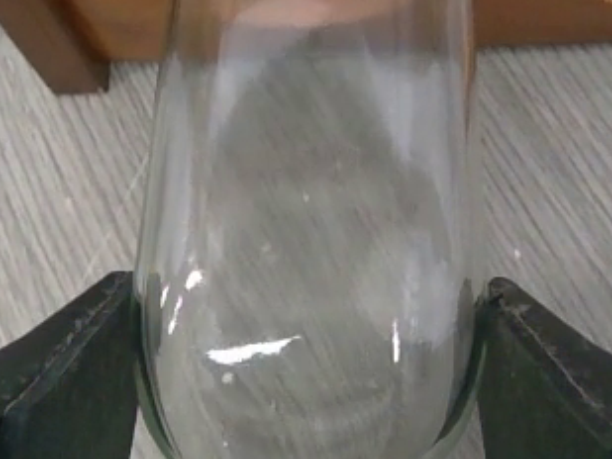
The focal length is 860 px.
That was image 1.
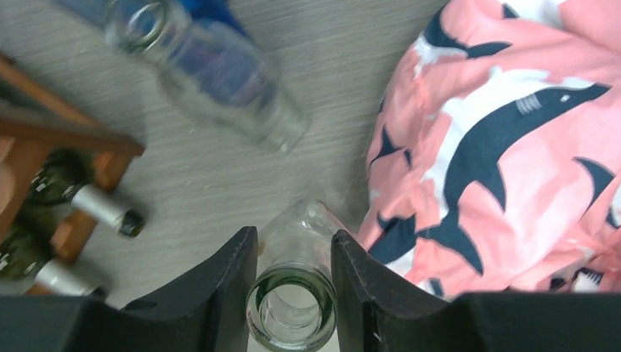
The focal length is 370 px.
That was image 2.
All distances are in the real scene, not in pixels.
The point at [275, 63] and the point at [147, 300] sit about 35.1 centimetres from each other.
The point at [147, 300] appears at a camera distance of 7.4 centimetres.
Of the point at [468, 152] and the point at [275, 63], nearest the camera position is the point at [468, 152].
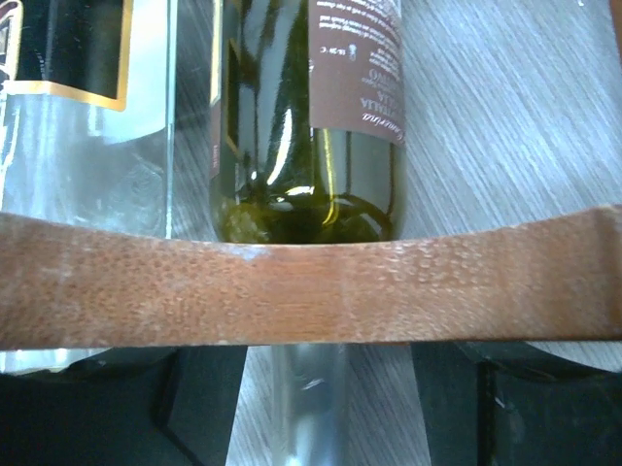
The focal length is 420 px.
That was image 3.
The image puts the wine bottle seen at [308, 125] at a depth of 13.1 centimetres.
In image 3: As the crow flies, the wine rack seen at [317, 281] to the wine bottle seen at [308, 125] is 7.9 centimetres.
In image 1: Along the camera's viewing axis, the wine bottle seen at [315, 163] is 14.5 centimetres out.
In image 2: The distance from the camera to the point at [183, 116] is 40.5 centimetres.
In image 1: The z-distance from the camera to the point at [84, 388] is 10.6 centimetres.
